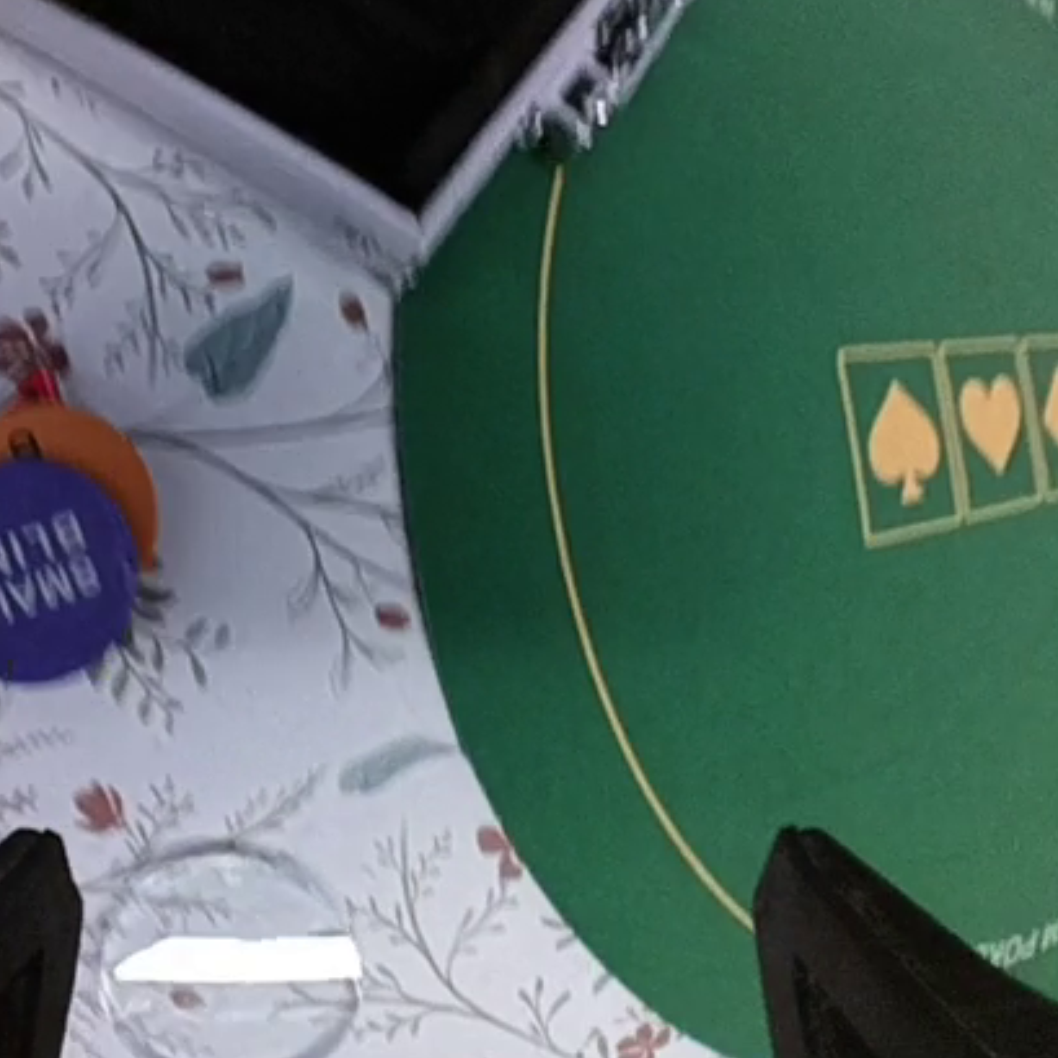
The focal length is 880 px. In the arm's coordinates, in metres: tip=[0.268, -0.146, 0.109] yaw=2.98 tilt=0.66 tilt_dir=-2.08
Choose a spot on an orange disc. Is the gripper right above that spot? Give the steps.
Orange disc: pixel (50, 433)
Where the gripper would land: (308, 744)
Offset right in the image ≈ -0.056 m
Offset up in the image ≈ 0.067 m
Image right, in the arm's axes = (cos(yaw), sin(yaw)) = (cos(2.98), sin(2.98)) = (-0.987, 0.161)
Image up, in the arm's axes = (-sin(yaw), cos(yaw)) = (-0.161, -0.987)
Move = offset right × image right + offset up × image up = -0.056 × (-0.987, 0.161) + 0.067 × (-0.161, -0.987) = (0.044, -0.075) m
Goal = tip + move = (0.268, -0.146) + (0.044, -0.075) = (0.312, -0.221) m
Distance to move = √(0.044² + (-0.075)²) = 0.087 m
Lined up (within 0.02 m)? 0.087 ≥ 0.02, so no
